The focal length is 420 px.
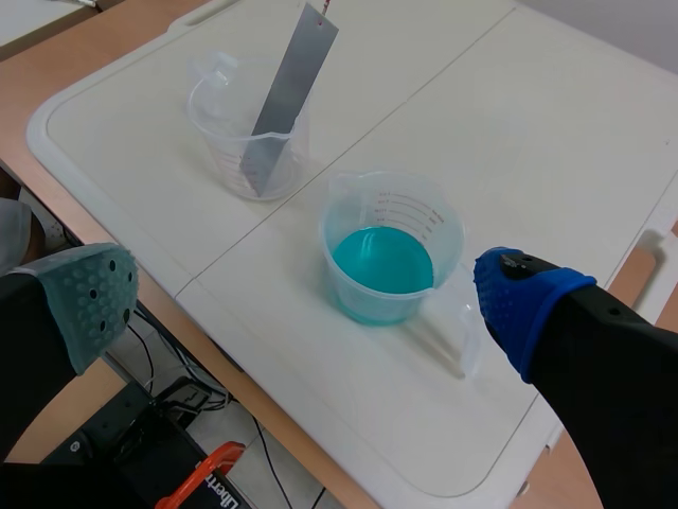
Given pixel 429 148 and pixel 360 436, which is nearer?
pixel 360 436

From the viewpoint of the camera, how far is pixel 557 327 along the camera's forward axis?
0.086 meters

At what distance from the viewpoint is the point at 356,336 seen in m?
0.328

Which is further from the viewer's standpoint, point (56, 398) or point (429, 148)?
point (56, 398)

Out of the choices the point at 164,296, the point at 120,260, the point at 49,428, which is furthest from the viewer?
the point at 49,428

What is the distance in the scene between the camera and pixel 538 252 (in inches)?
14.67

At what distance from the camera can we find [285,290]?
1.124 ft

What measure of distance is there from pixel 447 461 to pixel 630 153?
0.370 meters

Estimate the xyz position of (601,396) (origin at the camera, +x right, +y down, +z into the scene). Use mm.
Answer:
(46, 26, 73)

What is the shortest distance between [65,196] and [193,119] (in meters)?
0.164

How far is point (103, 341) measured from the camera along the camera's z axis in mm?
98

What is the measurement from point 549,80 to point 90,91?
0.509 meters

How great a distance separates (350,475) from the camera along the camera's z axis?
0.925 feet

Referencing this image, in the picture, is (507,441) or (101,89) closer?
(507,441)

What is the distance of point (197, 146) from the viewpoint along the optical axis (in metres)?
0.406

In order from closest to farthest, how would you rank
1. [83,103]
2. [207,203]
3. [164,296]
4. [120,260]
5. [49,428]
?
[120,260] → [164,296] → [207,203] → [83,103] → [49,428]

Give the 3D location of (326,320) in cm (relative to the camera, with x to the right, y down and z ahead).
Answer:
(-1.5, 5.5, 33.3)

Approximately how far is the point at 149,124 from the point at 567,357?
437 millimetres

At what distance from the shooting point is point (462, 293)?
339 millimetres

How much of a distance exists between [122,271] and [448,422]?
0.872 ft

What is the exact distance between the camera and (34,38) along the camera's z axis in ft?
2.602

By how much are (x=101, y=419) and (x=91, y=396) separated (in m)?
0.035

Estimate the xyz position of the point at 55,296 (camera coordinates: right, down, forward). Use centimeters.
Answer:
(-6.0, 0.9, 8.6)
